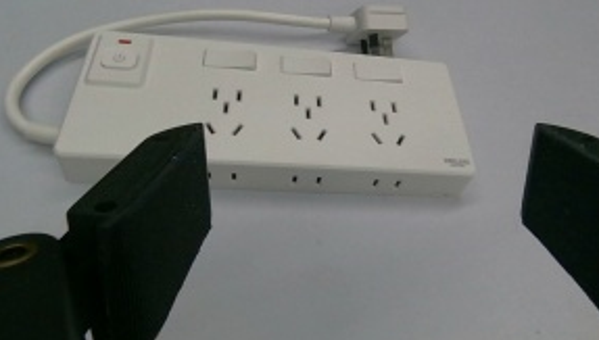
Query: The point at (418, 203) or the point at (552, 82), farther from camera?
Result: the point at (552, 82)
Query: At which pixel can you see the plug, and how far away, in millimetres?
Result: (374, 26), 283mm
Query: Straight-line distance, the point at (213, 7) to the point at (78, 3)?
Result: roughly 87mm
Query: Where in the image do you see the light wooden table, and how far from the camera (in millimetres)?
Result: The camera can't see the light wooden table from here.
